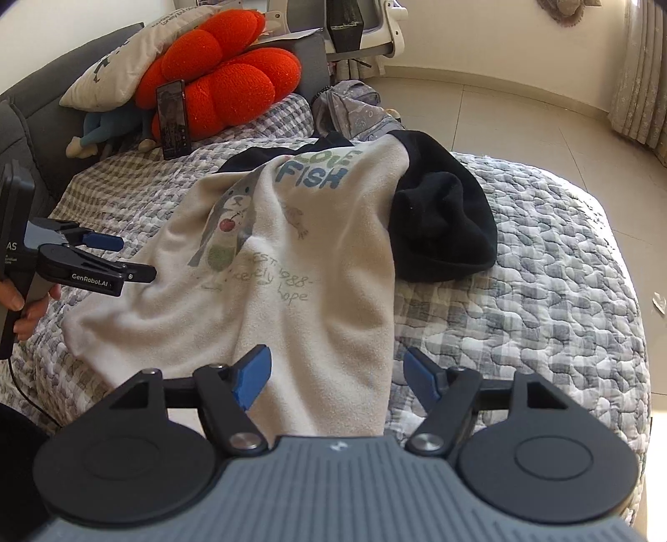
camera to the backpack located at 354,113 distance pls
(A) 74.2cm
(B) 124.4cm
(A)
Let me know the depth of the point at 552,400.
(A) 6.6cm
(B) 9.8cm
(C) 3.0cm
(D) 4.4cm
(A)
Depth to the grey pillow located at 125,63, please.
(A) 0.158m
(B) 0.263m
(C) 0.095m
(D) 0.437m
(D)
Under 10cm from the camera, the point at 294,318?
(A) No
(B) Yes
(A)
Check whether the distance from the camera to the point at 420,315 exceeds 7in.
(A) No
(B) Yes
(B)
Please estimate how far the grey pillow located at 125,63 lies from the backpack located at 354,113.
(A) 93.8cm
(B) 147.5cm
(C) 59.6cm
(C)
